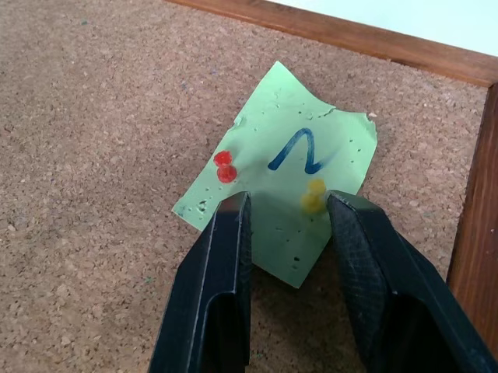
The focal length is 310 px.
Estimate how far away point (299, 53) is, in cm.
15.0
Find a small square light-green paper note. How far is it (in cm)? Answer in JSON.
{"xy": [281, 116], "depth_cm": 12.8}
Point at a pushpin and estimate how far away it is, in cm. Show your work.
Pixel: (227, 172)
Opposite edges: (221, 152), (229, 182)
Size in the image = √((229 - 221)² + (182 - 152)²) = 31 px
True size ≈ 1.2 cm
Depth = focal length × true size / size in the image = 310 × 1.2 / 31 = 12.0 cm
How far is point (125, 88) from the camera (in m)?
0.14
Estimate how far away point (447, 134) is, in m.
0.12
